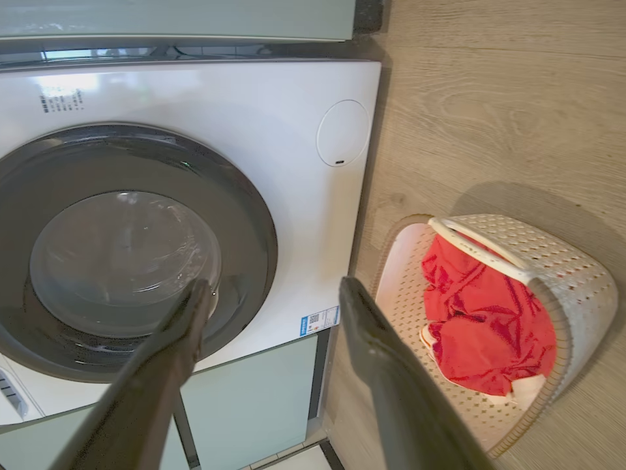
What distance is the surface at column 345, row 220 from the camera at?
approximately 68.7 cm
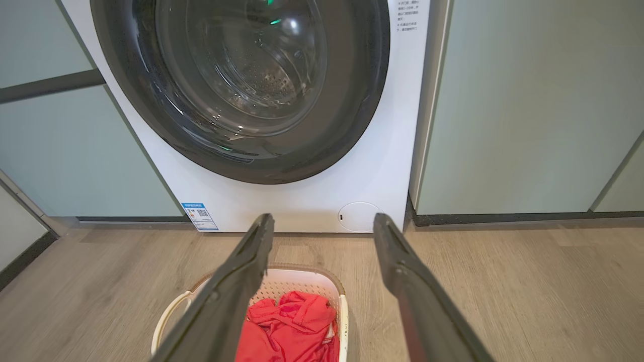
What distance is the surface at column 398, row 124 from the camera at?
approximately 48.0 cm
